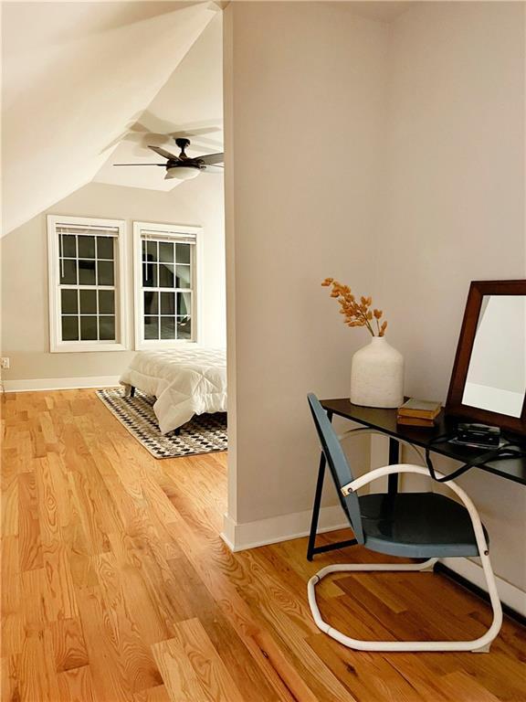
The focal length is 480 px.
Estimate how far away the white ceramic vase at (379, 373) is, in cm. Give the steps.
Edges: (376, 336), (376, 408)
True span ≈ 32.0 cm
Span in pixels = 408 − 336 = 72 px
Distance = focal length × true span ÷ span in pixels = 480 × 32.0 ÷ 72 = 213.3 cm
